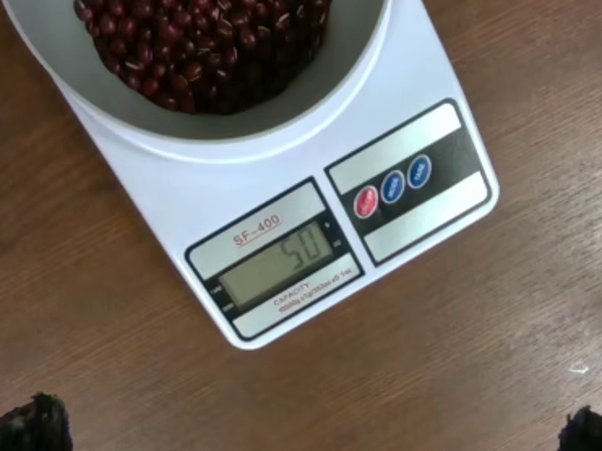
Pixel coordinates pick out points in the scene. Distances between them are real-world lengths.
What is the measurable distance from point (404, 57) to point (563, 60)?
94mm

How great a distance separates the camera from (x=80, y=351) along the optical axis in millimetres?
263

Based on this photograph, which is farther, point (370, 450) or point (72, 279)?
point (370, 450)

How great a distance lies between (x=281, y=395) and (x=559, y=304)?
162mm

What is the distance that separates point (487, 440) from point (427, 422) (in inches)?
1.58

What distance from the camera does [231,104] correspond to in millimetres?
207

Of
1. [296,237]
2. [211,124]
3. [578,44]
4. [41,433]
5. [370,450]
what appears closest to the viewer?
[41,433]

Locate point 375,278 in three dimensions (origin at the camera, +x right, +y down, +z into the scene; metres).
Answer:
(0.037, 0.026, 0.257)

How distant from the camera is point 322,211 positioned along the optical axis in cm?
24.4

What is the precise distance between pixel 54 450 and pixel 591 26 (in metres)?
0.294

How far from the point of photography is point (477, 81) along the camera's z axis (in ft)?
0.863

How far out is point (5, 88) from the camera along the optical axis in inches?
9.53

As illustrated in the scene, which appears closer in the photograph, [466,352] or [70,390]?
[70,390]

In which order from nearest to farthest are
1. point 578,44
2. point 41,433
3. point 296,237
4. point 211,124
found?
point 41,433
point 211,124
point 296,237
point 578,44

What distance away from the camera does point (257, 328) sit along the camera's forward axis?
254 mm

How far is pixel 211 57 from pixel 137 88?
0.030 metres

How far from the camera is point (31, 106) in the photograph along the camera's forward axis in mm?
244

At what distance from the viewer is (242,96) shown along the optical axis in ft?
0.681

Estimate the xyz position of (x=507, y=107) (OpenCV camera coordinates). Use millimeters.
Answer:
(105, -60, 267)

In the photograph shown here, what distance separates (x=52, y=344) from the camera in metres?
0.261

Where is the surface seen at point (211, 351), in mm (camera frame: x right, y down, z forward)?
(-46, 65, 270)

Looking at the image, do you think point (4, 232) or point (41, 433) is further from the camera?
point (4, 232)

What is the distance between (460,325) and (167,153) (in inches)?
7.27
